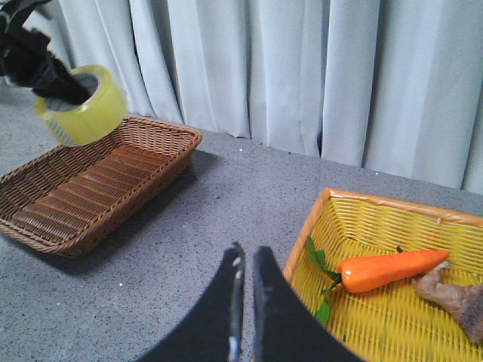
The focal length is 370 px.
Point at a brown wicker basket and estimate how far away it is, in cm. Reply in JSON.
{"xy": [68, 197], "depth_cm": 64.9}
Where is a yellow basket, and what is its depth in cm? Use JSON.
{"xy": [386, 323], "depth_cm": 42.1}
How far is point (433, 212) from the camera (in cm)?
47.7
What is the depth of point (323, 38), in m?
0.596
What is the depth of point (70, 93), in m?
0.482
